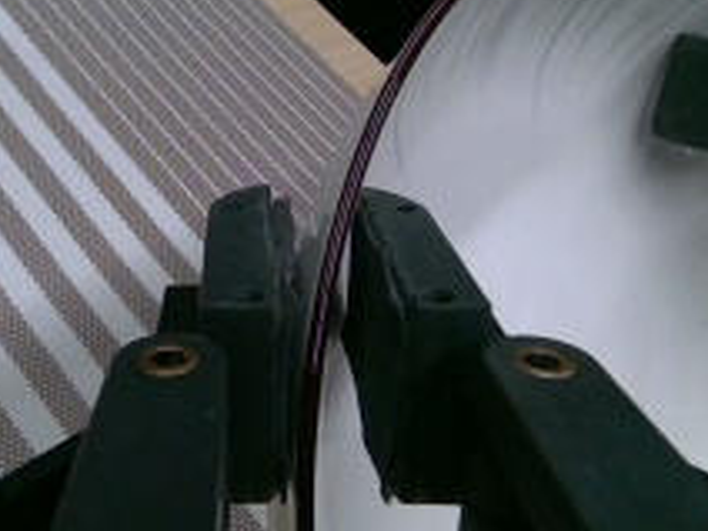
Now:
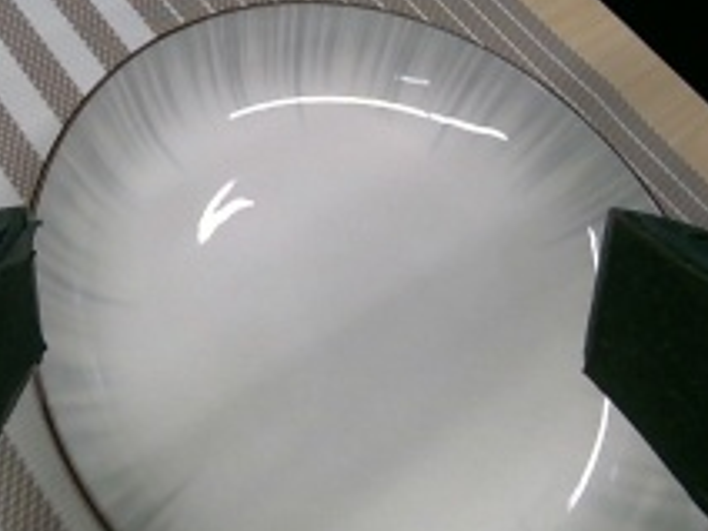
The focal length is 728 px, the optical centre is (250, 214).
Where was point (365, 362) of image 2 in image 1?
hidden
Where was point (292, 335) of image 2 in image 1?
hidden
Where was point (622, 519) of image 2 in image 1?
hidden
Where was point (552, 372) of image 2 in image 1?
hidden
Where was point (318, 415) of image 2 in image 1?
hidden
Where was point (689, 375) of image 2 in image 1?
on the gripper
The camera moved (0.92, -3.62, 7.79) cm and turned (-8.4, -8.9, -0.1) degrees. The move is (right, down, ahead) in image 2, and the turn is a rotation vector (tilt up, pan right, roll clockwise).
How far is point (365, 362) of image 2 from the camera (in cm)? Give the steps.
In image 1: hidden, so can't triangulate
Depth by eye ~ 20.2 cm
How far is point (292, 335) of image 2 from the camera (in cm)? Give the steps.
In image 1: hidden, so can't triangulate
Depth by eye ~ 20.1 cm
